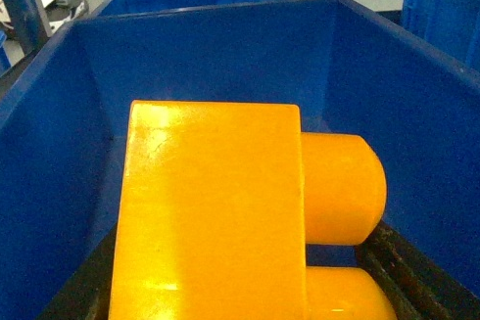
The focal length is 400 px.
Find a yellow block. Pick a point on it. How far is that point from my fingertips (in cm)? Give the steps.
Where the fingertips would meet: pixel (241, 234), depth ~ 10.0 cm
Yellow block: pixel (210, 293), depth ~ 6.6 cm
Forward = object depth - fingertip depth = 6.6 - 10.0 = -3.4 cm
Right of the fingertips ~ -0.8 cm
Down from the fingertips ~ 0.2 cm
Distance = sqrt(forward**2 + right**2 + down**2) = sqrt((-3.4)**2 + (-0.8)**2 + 0.2**2) = 3.5 cm
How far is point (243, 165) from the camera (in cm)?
7.4
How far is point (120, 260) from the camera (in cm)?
6.9
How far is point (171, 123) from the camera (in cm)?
7.8
